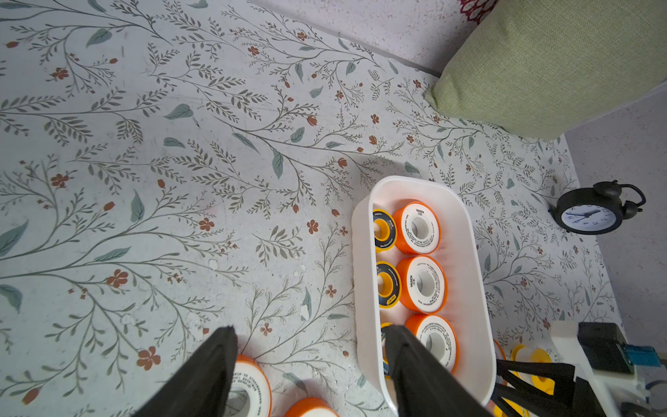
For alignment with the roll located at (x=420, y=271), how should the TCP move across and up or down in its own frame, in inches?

5.5 in right, then 5.1 in down

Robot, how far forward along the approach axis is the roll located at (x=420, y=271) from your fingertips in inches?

around 7.2 in

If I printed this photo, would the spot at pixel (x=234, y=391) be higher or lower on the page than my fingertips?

lower

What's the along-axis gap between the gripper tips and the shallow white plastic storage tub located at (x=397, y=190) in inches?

around 9.0 in

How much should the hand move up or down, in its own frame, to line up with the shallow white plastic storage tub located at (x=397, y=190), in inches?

1.4 in down

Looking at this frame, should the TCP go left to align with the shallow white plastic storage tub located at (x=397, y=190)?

no

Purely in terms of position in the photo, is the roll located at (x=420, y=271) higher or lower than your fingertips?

higher

